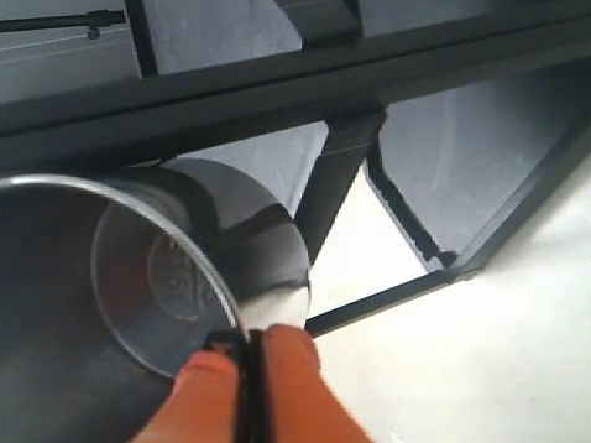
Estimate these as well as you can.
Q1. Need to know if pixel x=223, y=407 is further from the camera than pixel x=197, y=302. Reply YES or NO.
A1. NO

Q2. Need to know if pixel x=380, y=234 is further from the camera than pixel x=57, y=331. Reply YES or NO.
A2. YES

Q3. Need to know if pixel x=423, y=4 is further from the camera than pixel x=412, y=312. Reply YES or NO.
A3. NO

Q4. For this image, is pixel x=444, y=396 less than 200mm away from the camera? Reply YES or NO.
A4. NO

